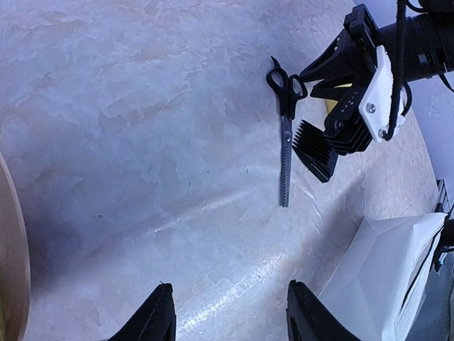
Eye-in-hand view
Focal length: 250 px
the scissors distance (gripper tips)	23.0 centimetres
